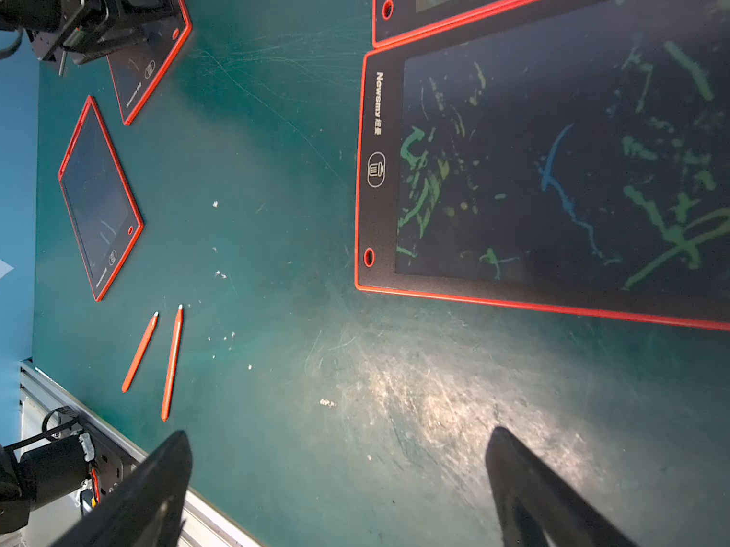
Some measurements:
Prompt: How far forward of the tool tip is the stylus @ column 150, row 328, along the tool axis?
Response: ~22.7 cm

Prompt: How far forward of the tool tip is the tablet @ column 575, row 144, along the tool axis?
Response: ~10.1 cm

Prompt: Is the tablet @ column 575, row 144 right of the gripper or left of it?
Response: Right

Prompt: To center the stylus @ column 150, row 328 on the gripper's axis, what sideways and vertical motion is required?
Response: Left: 20.5 cm; down: 12.2 cm

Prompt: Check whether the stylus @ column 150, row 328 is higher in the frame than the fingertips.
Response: Yes

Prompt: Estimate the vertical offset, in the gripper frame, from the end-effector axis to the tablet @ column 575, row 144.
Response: Up: 7.0 cm

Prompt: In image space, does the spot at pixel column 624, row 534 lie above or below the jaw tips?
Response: Below

